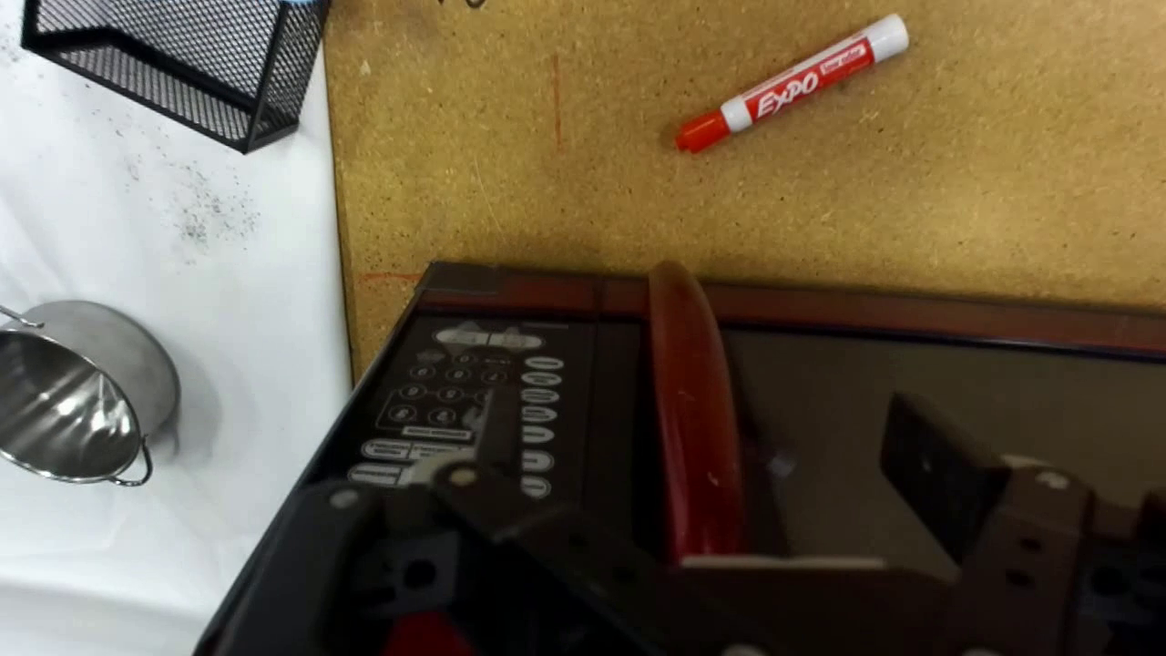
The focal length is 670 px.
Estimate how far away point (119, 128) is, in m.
0.388
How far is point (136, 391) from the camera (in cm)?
42.0
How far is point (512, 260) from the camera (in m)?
0.414
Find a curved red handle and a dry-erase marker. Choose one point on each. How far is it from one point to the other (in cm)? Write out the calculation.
Curved red handle: pixel (690, 367), depth ≈ 22.8 cm
Dry-erase marker: pixel (876, 44), depth ≈ 32.9 cm
Difference across the image ≈ 18.8 cm
Depth difference = 32.9 - 22.8 = 10.1 cm
Total distance = √(difference across the image² + depth difference²) = √(18.8² + 10.1²) = 21.3 cm
